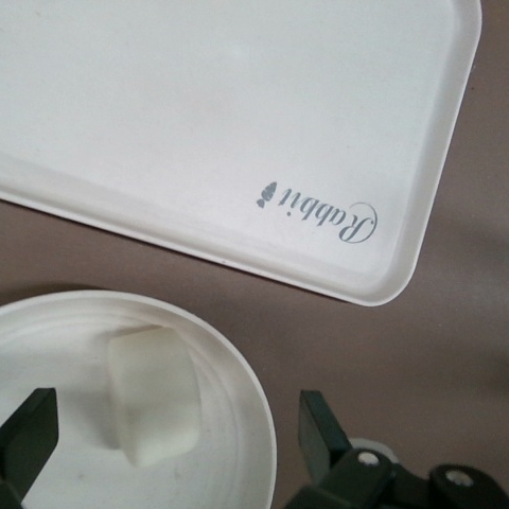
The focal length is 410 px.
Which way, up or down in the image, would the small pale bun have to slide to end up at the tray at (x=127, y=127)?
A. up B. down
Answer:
A
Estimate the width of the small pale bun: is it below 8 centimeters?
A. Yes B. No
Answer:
A
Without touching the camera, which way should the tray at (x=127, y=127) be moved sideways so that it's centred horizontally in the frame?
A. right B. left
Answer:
A
